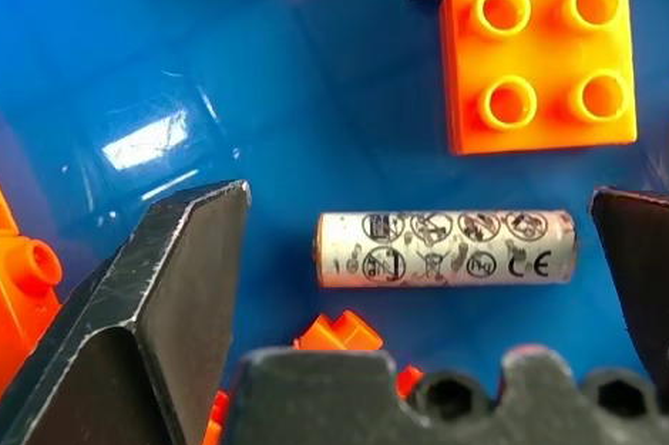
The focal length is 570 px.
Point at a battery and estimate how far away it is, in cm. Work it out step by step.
Pixel: (446, 248)
Opposite edges: (316, 250), (575, 246)
Span in pixels = √((575 - 316)² + (250 - 246)²) = 259 px
Real span ≈ 4.5 cm
Depth = focal length · real span / span in pixels = 570 · 4.5 / 259 = 9.9 cm
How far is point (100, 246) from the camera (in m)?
0.109
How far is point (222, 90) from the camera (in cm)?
11.1
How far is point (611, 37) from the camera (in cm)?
8.6
